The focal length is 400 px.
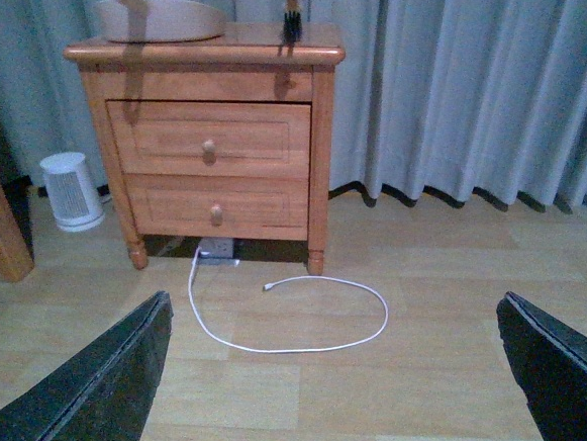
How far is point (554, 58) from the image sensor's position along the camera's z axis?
92.0 cm

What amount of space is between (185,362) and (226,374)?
0.275 ft

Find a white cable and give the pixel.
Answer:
[281, 351]

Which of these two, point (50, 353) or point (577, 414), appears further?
point (50, 353)

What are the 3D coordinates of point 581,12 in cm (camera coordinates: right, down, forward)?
(65.2, -47.0, 88.7)

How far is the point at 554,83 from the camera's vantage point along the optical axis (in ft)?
3.15

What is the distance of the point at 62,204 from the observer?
3.578ft

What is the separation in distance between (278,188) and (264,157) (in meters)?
0.08

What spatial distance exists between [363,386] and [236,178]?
46.4 cm

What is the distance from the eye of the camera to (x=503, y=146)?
3.477 feet

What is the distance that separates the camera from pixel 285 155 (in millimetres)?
791

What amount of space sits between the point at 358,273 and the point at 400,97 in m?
0.47

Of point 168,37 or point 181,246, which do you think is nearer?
point 168,37

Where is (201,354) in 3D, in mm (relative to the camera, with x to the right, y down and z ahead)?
(-174, 253, 763)

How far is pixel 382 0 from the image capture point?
92.8 centimetres

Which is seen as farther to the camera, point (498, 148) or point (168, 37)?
point (498, 148)

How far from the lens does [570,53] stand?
0.92m

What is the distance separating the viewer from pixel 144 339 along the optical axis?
0.284 ft
